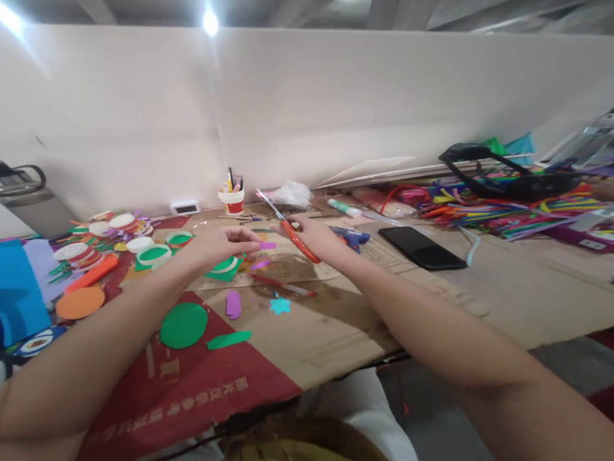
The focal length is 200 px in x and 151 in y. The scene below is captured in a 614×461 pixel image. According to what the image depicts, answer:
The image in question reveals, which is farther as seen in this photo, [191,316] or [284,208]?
[284,208]

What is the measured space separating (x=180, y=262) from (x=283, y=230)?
162 millimetres

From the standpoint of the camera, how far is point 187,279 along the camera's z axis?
21.8 centimetres

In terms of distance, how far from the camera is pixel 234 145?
461 mm

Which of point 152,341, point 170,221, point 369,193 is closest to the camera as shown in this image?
point 152,341

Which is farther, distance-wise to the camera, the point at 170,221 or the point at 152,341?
the point at 170,221

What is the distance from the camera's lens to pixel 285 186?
0.559 m

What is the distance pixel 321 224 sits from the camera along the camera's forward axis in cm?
34.1

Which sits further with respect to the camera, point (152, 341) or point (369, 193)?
point (369, 193)

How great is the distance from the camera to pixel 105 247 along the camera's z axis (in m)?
0.383

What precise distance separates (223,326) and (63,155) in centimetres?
59.2

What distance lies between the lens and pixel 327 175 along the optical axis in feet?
2.269

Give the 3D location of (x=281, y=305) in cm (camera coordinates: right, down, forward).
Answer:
(-4.1, 15.4, 31.3)

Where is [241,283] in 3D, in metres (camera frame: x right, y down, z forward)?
(-0.115, 0.124, 0.345)

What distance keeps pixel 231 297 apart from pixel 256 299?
0.041 m

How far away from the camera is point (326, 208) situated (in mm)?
643

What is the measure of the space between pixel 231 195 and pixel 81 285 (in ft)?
1.299

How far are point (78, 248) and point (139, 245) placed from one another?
10.4 cm

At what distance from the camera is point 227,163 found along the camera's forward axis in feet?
1.592

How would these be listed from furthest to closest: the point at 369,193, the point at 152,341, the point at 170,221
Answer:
the point at 369,193, the point at 170,221, the point at 152,341

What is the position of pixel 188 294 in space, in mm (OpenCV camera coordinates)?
(-197, 143, 308)

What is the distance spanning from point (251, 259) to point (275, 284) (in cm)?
8.9

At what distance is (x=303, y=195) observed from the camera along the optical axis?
1.898 feet
